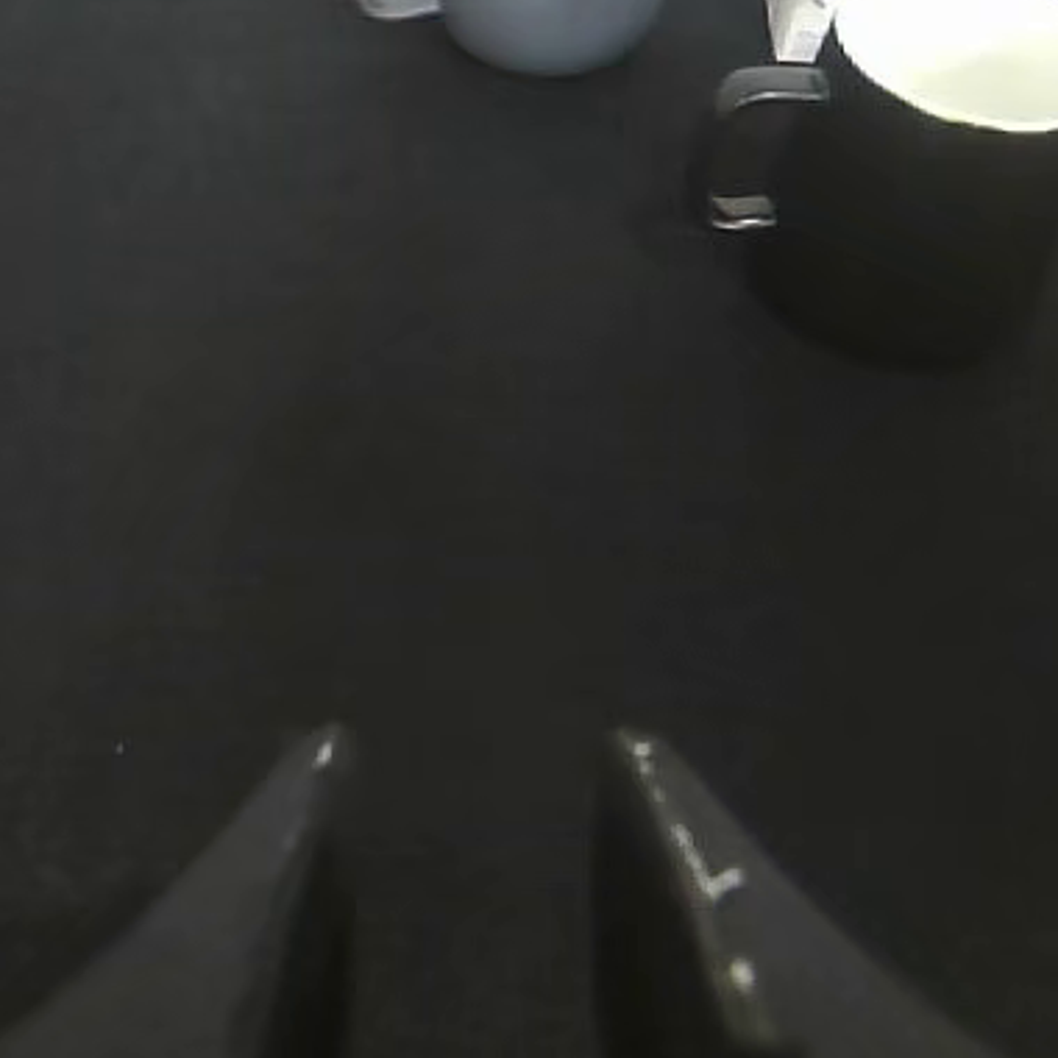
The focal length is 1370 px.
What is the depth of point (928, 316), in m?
0.41
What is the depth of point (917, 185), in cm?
38.0
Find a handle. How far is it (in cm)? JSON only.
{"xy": [753, 87], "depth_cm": 39.4}
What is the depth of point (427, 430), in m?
0.38
